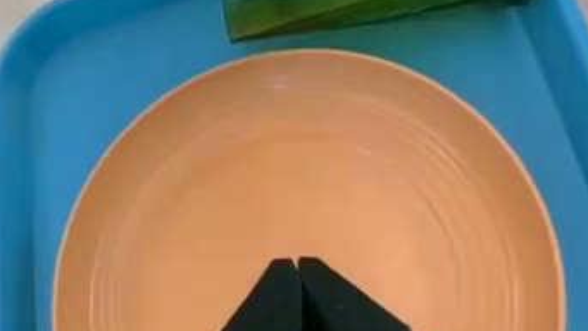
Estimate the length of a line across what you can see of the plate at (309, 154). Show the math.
True span ≈ 25.2 cm
Edges: (68, 225), (551, 227)
Span in pixels = √((551 - 68)² + (227 - 225)²) = 483 px
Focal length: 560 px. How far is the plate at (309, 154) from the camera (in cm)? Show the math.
Distance from the camera = focal length × true span / span in pixels = 560 × 25.2 / 483 = 29.2 cm
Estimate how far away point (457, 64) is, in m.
0.315
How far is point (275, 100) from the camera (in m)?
0.331
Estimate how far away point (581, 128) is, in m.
0.278
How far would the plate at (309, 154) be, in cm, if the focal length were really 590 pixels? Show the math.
Distance from the camera = focal length × true span / span in pixels = 590 × 25.2 / 483 = 30.8 cm
